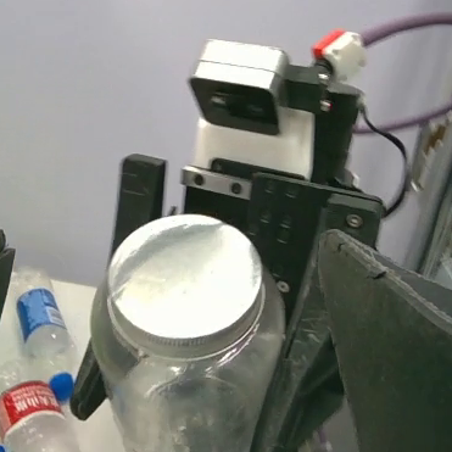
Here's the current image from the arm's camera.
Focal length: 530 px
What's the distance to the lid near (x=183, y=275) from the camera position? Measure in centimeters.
Roughly 18.0 centimeters
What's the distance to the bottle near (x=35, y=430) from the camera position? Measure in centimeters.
Roughly 55.1 centimeters
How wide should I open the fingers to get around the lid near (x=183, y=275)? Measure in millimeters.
Roughly 51 millimeters
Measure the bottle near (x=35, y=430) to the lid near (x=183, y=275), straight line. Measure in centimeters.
Roughly 46.3 centimeters
